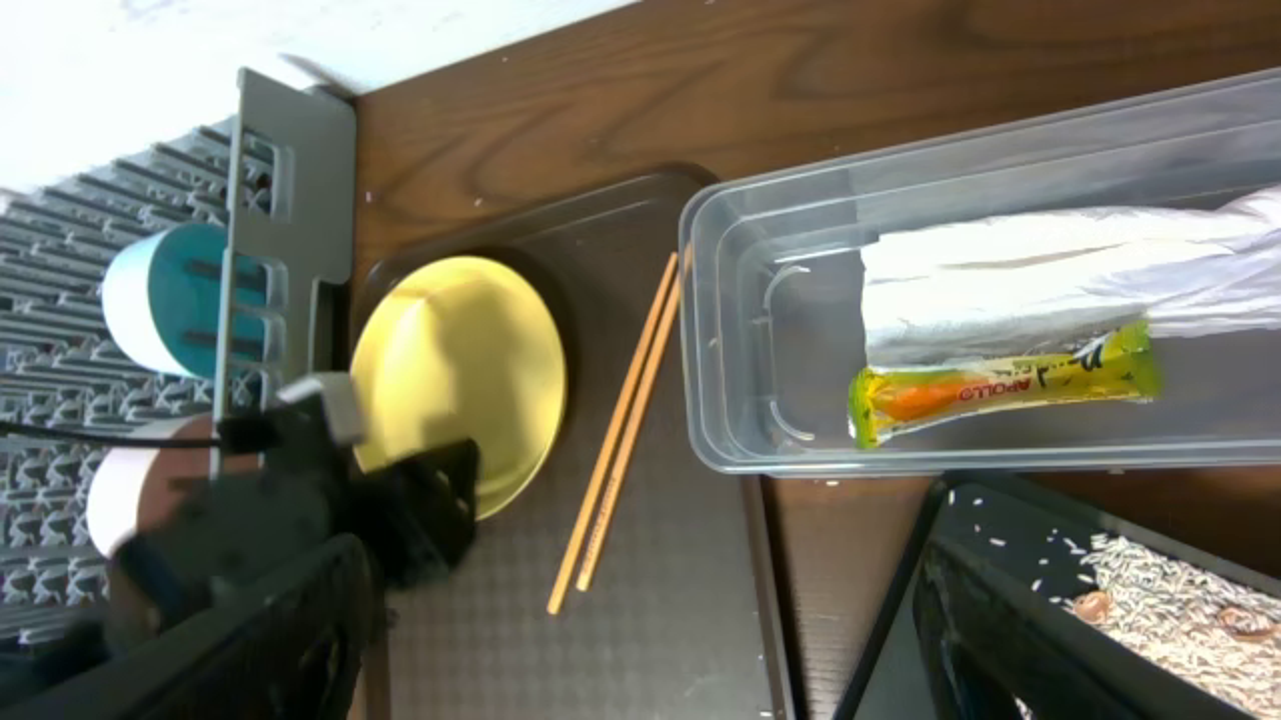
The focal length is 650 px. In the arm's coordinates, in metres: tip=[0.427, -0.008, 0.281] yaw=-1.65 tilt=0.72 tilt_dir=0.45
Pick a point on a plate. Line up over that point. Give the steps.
Plate: pixel (461, 351)
Going straight down, the gripper lands at: (848, 507)
Offset right in the image: about -0.261 m
Offset up in the image: about 0.104 m
Image right, in the arm's axes = (cos(yaw), sin(yaw)) = (cos(-1.65), sin(-1.65)) = (-0.079, -0.997)
Image up, in the arm's axes = (-sin(yaw), cos(yaw)) = (0.997, -0.079)
Move = offset right * image right + offset up * image up = -0.261 * (-0.079, -0.997) + 0.104 * (0.997, -0.079) = (0.124, 0.252) m
Goal = tip + move = (0.427, -0.008) + (0.124, 0.252) = (0.551, 0.244) m
Length of the move = sqrt(0.124^2 + 0.252^2) = 0.281 m
Lined up before moving (within 0.02 m)? 0.281 >= 0.02, so no
